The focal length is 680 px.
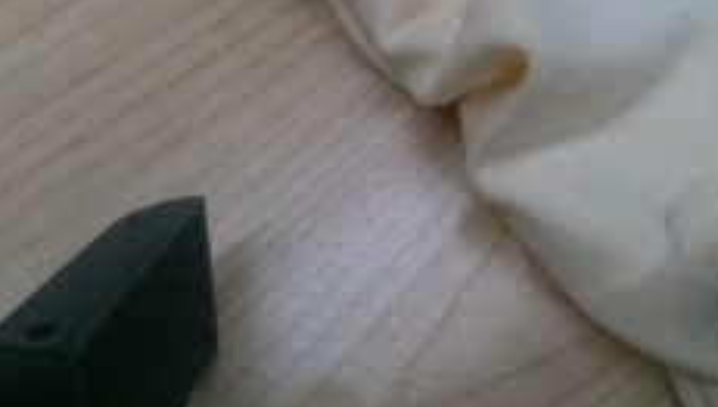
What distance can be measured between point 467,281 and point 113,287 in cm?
5.6

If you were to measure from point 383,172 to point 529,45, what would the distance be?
36mm

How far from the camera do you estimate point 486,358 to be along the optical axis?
4.03 inches

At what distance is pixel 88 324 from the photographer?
64 millimetres

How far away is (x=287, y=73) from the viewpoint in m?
0.121

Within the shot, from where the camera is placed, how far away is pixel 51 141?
0.387ft

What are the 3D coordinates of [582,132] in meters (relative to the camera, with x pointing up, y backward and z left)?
(0.010, -0.094, -0.032)

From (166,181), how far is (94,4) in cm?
4.0

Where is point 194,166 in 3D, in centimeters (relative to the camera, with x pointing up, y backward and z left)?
(0.6, -11.5, 2.7)

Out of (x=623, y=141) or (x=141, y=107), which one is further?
(x=141, y=107)

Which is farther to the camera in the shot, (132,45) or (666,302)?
(132,45)

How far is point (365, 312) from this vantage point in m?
0.106

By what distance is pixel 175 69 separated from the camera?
0.122 m

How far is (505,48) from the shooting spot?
89mm

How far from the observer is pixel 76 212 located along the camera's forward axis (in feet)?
0.372

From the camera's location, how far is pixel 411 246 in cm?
10.9

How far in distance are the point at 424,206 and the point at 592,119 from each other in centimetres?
3.1

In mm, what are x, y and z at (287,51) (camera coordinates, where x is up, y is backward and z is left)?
(28, -122, 13)

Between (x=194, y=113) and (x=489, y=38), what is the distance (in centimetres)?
5.5

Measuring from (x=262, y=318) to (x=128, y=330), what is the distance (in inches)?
1.46
